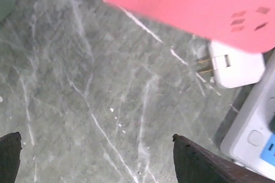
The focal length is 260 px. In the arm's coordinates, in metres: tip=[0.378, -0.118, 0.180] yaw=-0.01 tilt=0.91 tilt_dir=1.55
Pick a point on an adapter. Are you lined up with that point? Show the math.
Adapter: at (236, 68)
Where the gripper would land if lowered straight down: (98, 126)
Offset right in the image: about 0.156 m
Offset up in the image: about 0.070 m
Image right, in the arm's axes = (cos(yaw), sin(yaw)) = (cos(-0.01), sin(-0.01)) = (1.000, -0.010)
Image up, in the arm's axes = (-sin(yaw), cos(yaw)) = (0.010, 1.000)
Move = offset right * image right + offset up * image up = 0.156 * (1.000, -0.010) + 0.070 * (0.010, 1.000) = (0.157, 0.068) m
Goal = tip + move = (0.378, -0.118) + (0.157, 0.068) = (0.535, -0.050) m
Distance to move = sqrt(0.157^2 + 0.068^2) = 0.171 m
Lined up (within 0.02 m)? 0.171 >= 0.02, so no
